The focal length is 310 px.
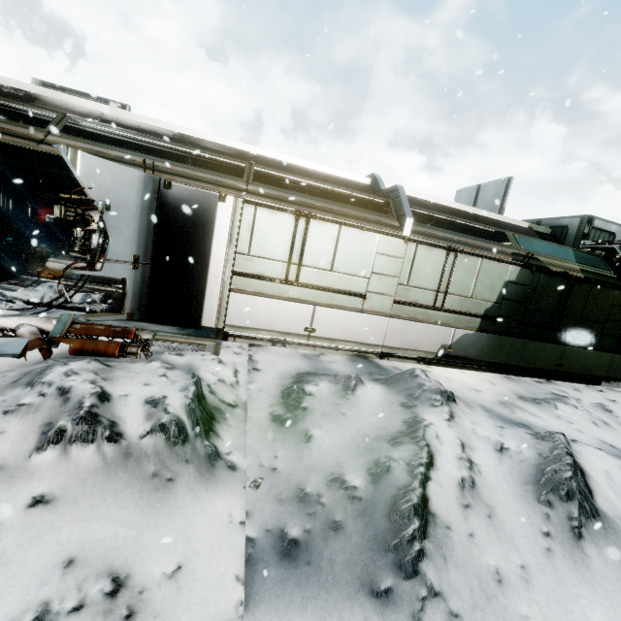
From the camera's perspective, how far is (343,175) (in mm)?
9367

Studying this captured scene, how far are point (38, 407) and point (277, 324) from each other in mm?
4192

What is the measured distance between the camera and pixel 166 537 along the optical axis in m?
2.69

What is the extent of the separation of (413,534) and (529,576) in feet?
3.91

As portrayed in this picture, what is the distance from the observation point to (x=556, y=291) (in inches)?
317

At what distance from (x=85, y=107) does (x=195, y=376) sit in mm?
7688

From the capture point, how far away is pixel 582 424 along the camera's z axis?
5949 millimetres

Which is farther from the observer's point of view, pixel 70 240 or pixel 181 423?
pixel 70 240

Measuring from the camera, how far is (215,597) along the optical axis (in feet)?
8.14

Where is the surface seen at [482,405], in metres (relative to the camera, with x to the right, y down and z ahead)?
(3.24, 1.78, 5.84)

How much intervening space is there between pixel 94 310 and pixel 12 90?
19.1ft

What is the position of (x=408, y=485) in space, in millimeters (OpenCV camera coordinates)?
(1035, 1860, 3297)

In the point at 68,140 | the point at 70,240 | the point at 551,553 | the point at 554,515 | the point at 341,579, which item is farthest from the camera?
the point at 70,240

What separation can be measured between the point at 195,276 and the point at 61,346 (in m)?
2.45

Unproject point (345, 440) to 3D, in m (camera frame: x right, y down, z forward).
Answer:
(0.46, 1.70, 4.07)

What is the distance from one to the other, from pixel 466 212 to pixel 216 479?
10.5 metres

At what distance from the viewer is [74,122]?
6551mm

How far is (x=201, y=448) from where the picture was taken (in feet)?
11.4

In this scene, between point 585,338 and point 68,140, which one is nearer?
point 68,140

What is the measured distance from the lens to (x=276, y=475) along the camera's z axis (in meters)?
3.64

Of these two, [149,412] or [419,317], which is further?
[419,317]

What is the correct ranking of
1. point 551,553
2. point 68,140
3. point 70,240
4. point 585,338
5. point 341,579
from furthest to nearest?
point 70,240, point 585,338, point 68,140, point 551,553, point 341,579

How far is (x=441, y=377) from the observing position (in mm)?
6953
